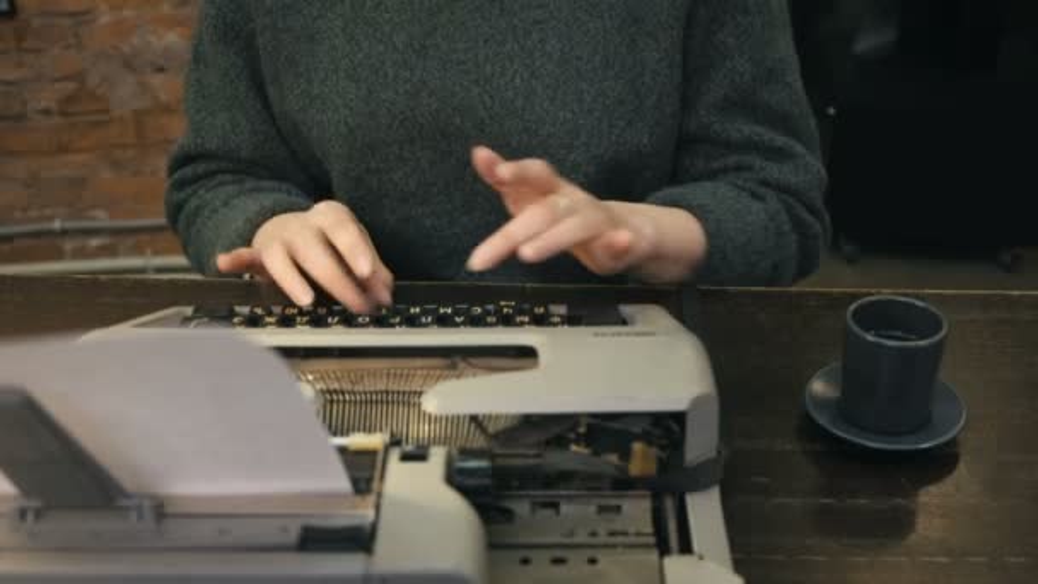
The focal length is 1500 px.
Give me the range from the camera to the typewriter keyboard at (420, 315).
94.8 centimeters

Which is bigger in real life, the black coffee cup at (890, 364) or the typewriter keyboard at (420, 315)?
the typewriter keyboard

Along its longest axis, how long is the black saucer at (851, 432)?
10.1 centimeters

Judging by the image, how wide do you think the black coffee cup at (890, 364) is?
5.9 centimeters

